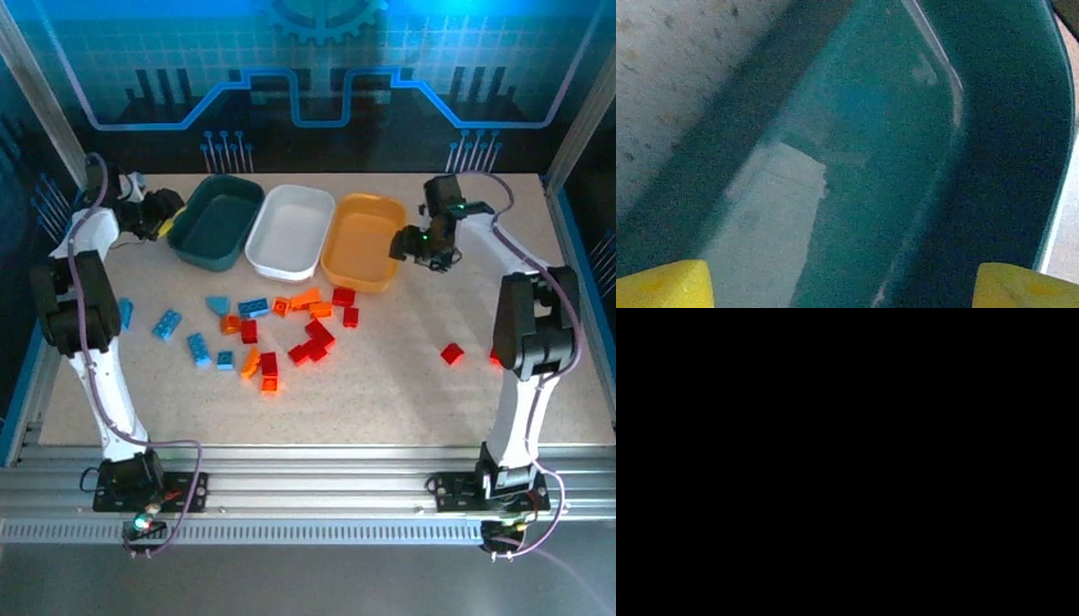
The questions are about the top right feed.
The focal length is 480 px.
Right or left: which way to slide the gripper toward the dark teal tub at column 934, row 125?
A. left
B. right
B
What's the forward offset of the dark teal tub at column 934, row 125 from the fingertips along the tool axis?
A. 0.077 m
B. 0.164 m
B
